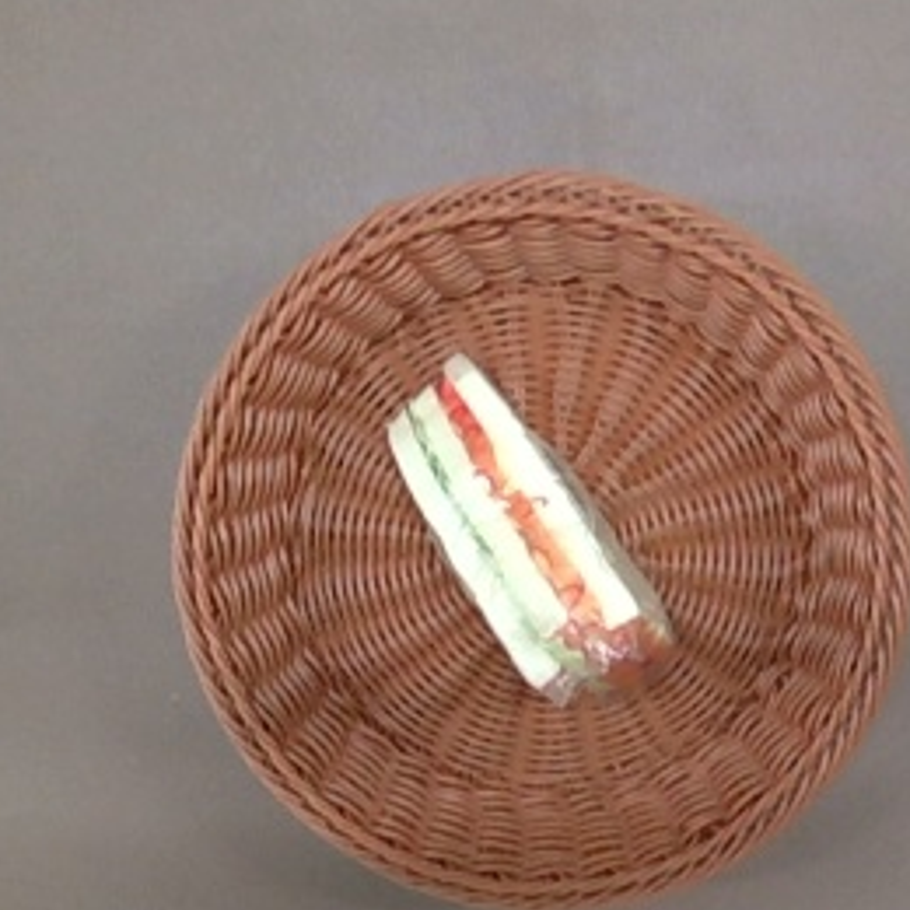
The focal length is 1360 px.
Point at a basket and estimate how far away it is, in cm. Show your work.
Pixel: (684, 369)
Edge pixels: (284, 282), (804, 802)
Apparent size = sqrt((804 - 284)^2 + (802 - 282)^2) = 735 px
True size ≈ 28.9 cm
Distance from the camera = focal length * true size / apparent size = 1360 * 28.9 / 735 = 53.5 cm
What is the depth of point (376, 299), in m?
0.537
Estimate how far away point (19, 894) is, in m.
0.617
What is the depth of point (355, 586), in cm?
58.2
